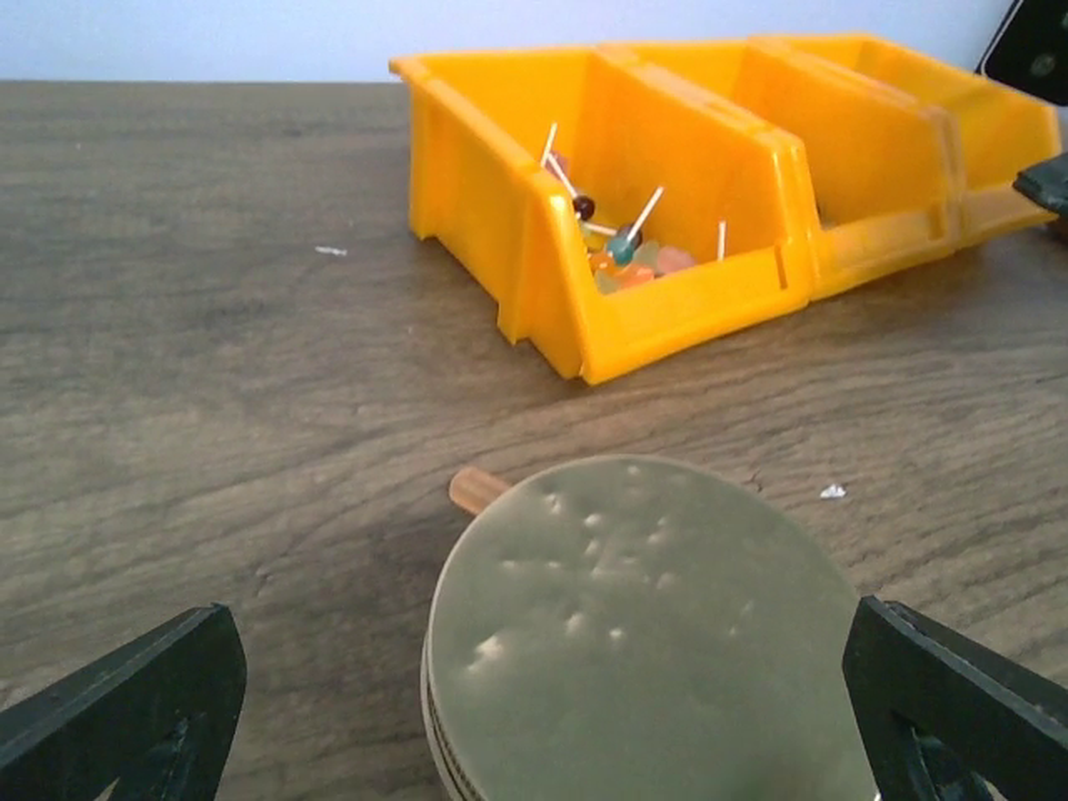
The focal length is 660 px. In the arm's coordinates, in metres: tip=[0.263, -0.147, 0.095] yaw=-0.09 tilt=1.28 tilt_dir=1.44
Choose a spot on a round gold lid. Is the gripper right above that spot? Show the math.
Round gold lid: pixel (643, 634)
Going straight down, the gripper lands at: (532, 691)
Offset right in the picture ≈ 0.019 m
Offset up in the picture ≈ 0.011 m
Picture right, in the arm's axes = (cos(yaw), sin(yaw)) = (cos(-0.09), sin(-0.09)) = (0.996, -0.090)
Picture up, in the arm's axes = (-sin(yaw), cos(yaw)) = (0.090, 0.996)
Move = offset right * picture right + offset up * picture up = 0.019 * (0.996, -0.090) + 0.011 * (0.090, 0.996) = (0.020, 0.009) m
Goal = tip + move = (0.263, -0.147) + (0.020, 0.009) = (0.283, -0.138) m
Length of the move = sqrt(0.020^2 + 0.009^2) = 0.022 m
Lined up (within 0.02 m)? 0.022 >= 0.02, so no
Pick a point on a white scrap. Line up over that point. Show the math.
White scrap: pixel (831, 489)
Going straight down, the gripper lands at: (532, 691)
Offset right in the picture ≈ 0.119 m
Offset up in the picture ≈ 0.111 m
Picture right, in the arm's axes = (cos(yaw), sin(yaw)) = (cos(-0.09), sin(-0.09)) = (0.996, -0.090)
Picture up, in the arm's axes = (-sin(yaw), cos(yaw)) = (0.090, 0.996)
Move = offset right * picture right + offset up * picture up = 0.119 * (0.996, -0.090) + 0.111 * (0.090, 0.996) = (0.129, 0.100) m
Goal = tip + move = (0.263, -0.147) + (0.129, 0.100) = (0.392, -0.047) m
Length of the move = sqrt(0.129^2 + 0.100^2) = 0.163 m
Already lined up (within 0.02 m)? 0.163 >= 0.02, so no
